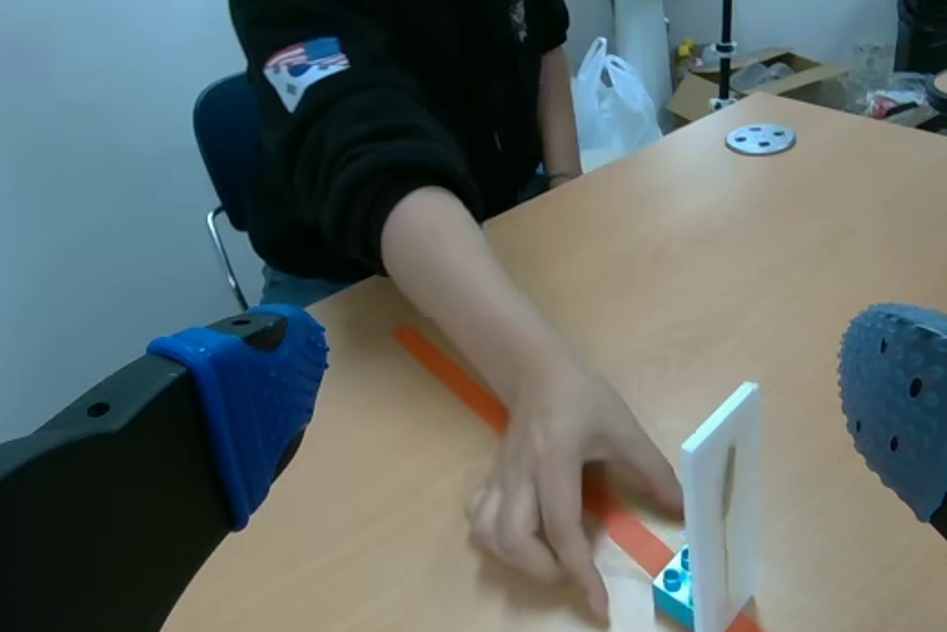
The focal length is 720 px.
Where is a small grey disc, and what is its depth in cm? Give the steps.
Position in the image: (758, 141)
Opposite edges: (725, 139), (794, 139)
Span in pixels = 794 - 725 = 69 px
True span: about 7.6 cm
Distance from the camera = focal length * true span / span in pixels = 720 * 7.6 / 69 = 79.3 cm
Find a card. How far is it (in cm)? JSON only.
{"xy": [722, 516], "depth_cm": 30.9}
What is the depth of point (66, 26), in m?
0.856
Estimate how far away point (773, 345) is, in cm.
53.4
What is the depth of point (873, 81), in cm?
210.4
